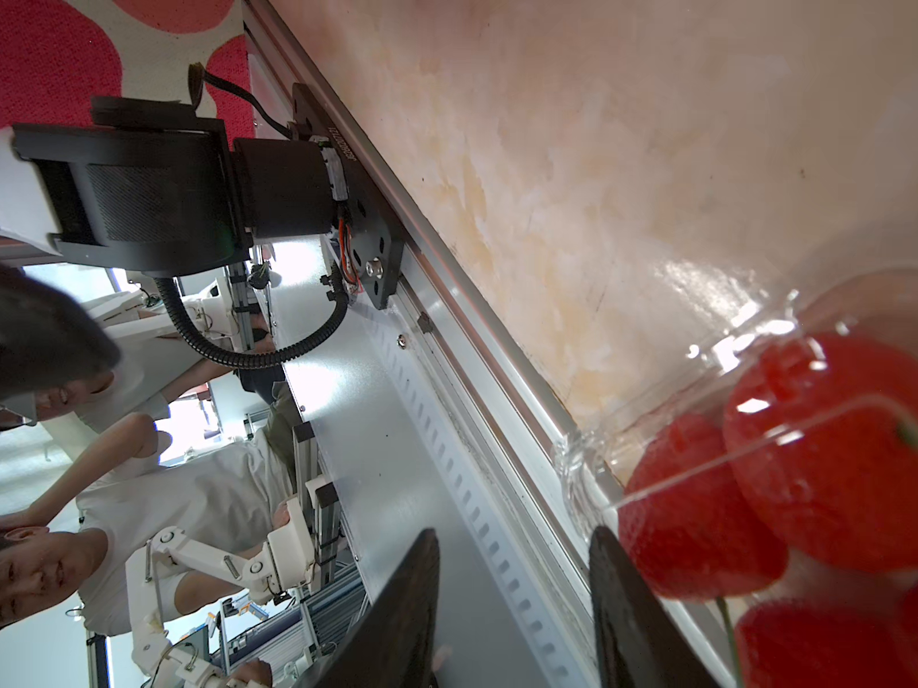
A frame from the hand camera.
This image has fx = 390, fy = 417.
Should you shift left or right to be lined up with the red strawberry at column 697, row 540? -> right
